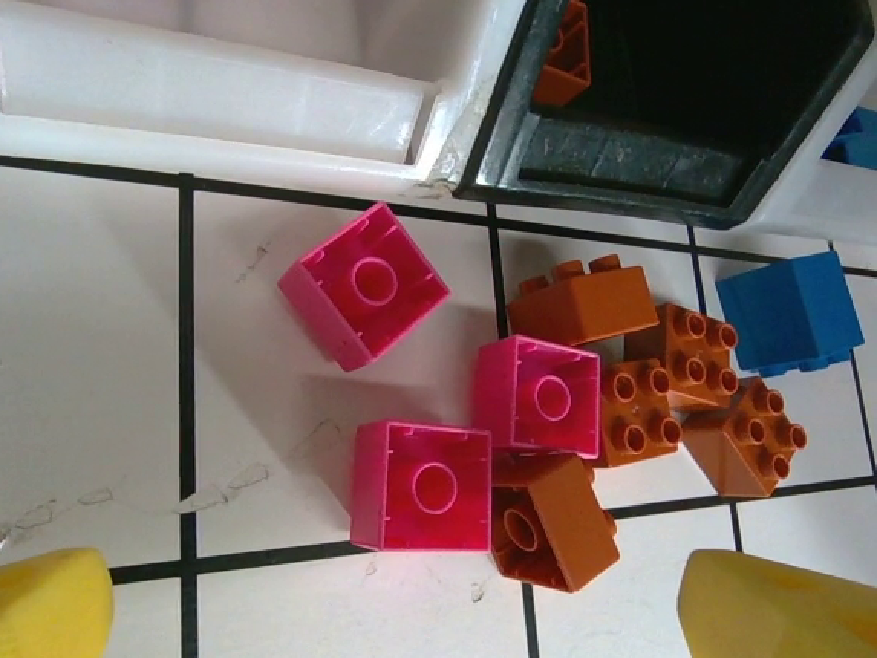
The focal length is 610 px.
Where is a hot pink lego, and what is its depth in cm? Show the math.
Position in the image: (534, 394)
Edge pixels: (475, 389), (597, 401)
Apparent size = sqrt((597 - 475)^2 + (401 - 389)^2) = 123 px
Physical size ≈ 3.6 cm
Depth = focal length * physical size / apparent size = 610 * 3.6 / 123 = 17.9 cm
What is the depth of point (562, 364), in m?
0.18
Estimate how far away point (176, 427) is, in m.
0.15
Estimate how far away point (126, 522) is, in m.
0.14
